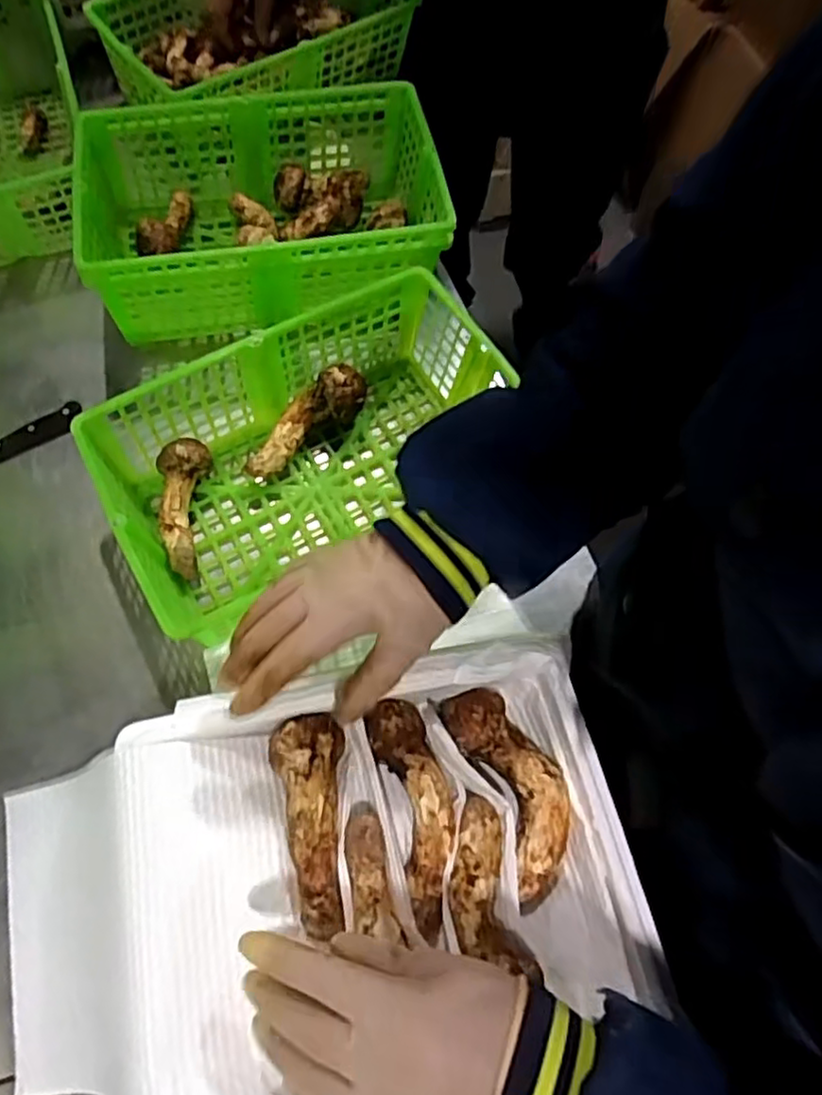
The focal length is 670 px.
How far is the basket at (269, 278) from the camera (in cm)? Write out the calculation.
Edge pixels: (72, 236), (451, 200)
Physical size ≈ 38.6 cm
Size in the image = sqrt((451 - 72)^2 + (236 - 200)^2) = 381 px
Distance = focal length * physical size / size in the image = 670 * 38.6 / 381 = 67.9 cm
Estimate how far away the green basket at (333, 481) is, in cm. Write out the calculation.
Edge pixels: (118, 547), (502, 355)
Physical size ≈ 37.8 cm
Size in the image = sqrt((502 - 118)^2 + (547 - 355)^2) = 429 px
Distance = focal length * physical size / size in the image = 670 * 37.8 / 429 = 59.0 cm
